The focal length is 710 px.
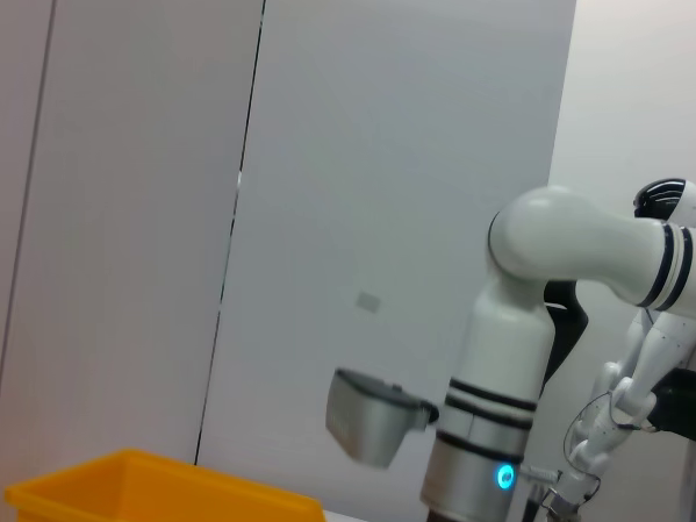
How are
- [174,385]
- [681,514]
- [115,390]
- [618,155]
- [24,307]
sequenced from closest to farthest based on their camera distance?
[24,307] → [115,390] → [174,385] → [681,514] → [618,155]

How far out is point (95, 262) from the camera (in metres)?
0.65

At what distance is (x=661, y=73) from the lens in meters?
2.55

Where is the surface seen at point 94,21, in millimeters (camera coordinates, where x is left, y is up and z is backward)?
(212, 200, -600)

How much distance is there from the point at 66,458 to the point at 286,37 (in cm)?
59.5

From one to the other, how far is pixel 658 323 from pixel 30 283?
1.72 m

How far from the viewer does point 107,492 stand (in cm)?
58.6

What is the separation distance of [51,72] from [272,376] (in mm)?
508

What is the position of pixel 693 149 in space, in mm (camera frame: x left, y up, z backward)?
(-1215, 393, -2527)

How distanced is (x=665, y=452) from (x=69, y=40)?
2413 millimetres

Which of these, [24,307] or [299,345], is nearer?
[24,307]

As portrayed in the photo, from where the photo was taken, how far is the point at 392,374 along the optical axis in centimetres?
92.0

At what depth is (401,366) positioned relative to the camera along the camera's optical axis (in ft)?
3.02

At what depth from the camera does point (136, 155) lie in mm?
692

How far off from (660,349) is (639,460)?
768mm

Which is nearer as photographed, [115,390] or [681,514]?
[115,390]

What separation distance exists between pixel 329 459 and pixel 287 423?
2.85 inches

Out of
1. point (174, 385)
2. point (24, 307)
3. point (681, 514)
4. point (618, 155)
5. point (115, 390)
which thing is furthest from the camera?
point (618, 155)

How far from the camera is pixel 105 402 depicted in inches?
27.80

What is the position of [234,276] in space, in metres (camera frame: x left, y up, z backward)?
(0.154, -0.020, -0.956)

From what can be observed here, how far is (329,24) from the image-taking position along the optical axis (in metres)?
0.95

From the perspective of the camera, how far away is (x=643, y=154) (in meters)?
2.54

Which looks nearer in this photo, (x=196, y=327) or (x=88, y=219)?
(x=88, y=219)
